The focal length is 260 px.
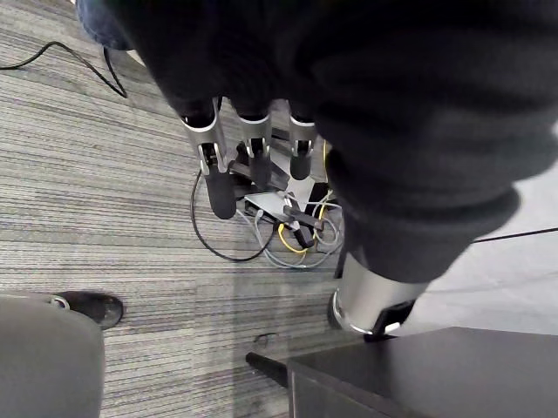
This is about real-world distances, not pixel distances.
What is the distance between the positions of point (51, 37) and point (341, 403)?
0.88 m

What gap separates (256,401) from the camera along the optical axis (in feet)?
1.97

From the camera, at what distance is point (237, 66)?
0.07 metres

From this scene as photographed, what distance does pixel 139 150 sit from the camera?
1.957 ft

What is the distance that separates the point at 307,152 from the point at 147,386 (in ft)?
1.90

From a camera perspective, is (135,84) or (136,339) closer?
(136,339)

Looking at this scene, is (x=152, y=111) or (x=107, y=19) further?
(x=152, y=111)

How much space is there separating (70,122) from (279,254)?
0.56m

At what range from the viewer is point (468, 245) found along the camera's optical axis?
63 mm

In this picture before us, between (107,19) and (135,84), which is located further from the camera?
(135,84)

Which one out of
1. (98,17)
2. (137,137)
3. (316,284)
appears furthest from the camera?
(316,284)

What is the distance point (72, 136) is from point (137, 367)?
0.48 meters

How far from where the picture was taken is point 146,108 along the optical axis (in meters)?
0.63

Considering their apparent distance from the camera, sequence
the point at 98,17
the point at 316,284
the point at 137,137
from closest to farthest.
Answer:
the point at 98,17
the point at 137,137
the point at 316,284

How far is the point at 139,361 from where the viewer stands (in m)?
0.50

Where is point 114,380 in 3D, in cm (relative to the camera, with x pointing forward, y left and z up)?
(47.7, 31.7, -29.8)

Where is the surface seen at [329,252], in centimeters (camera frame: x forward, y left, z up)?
(81.0, -13.1, -10.9)

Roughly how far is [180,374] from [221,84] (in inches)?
24.30

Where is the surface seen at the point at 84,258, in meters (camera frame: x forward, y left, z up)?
(0.499, 0.389, -0.077)

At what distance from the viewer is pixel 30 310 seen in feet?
0.39

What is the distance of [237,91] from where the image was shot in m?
0.07

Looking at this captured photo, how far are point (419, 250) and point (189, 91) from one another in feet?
0.25

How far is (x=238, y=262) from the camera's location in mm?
657
